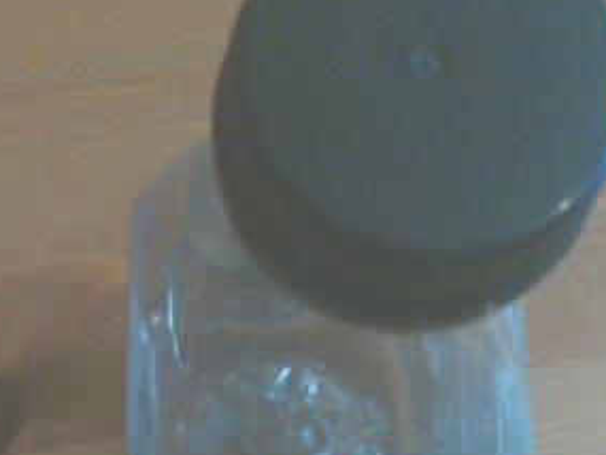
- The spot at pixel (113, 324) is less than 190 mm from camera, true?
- No.
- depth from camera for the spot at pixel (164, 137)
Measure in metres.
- 0.322 m or so.
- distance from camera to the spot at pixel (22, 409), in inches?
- It's about 11.7 in away.
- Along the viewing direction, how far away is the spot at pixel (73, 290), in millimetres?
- 308 mm.
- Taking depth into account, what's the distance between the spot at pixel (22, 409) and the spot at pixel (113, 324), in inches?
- Close to 1.2 in.
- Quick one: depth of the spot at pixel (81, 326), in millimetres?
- Looks like 306 mm.
